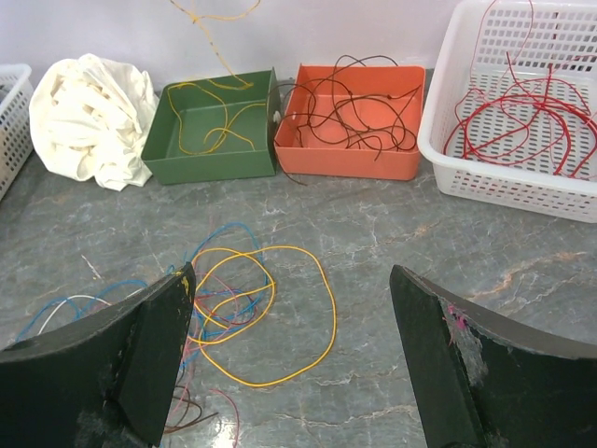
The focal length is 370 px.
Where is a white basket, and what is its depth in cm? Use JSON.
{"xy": [15, 86], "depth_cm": 61.6}
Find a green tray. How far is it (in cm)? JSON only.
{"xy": [235, 161], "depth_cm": 52.8}
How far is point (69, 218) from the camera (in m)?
0.577
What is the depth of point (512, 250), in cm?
43.9
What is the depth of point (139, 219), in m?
0.554
